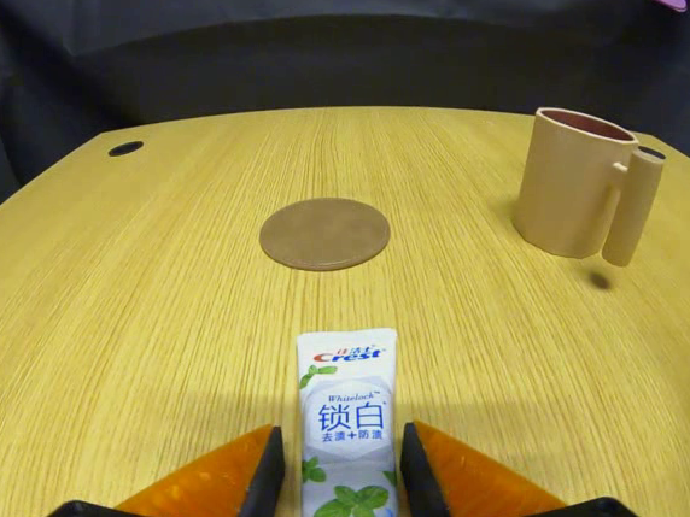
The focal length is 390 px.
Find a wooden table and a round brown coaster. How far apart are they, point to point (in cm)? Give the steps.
Wooden table: at (63, 317), depth ≈ 19.8 cm
Round brown coaster: at (323, 234), depth ≈ 26.5 cm
Gap across the image ≈ 17.7 cm
Depth gap = 26.5 - 19.8 = 6.7 cm
Distance = √(gap across the image² + depth gap²) = √(17.7² + 6.7²) = 18.9 cm
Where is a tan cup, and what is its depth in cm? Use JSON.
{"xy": [577, 184], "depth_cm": 20.5}
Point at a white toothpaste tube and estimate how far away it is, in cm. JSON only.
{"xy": [348, 462], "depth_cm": 13.0}
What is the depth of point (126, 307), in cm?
20.7
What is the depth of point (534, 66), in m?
0.48
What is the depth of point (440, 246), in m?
0.25
